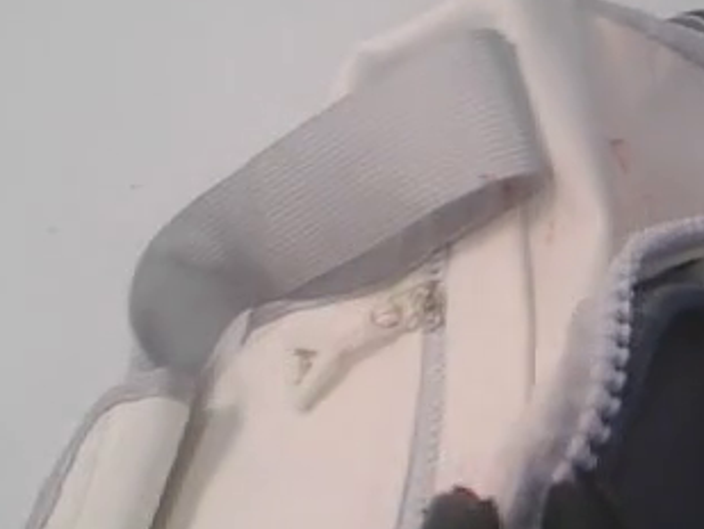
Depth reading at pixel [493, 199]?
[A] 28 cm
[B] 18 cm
A
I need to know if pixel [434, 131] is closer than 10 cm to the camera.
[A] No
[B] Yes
A
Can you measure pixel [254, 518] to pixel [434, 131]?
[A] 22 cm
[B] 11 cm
B
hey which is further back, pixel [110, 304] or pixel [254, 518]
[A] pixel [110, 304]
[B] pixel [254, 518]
A
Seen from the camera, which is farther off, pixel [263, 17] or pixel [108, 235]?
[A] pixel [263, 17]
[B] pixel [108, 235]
A
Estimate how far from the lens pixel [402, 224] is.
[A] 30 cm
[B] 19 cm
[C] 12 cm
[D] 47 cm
A
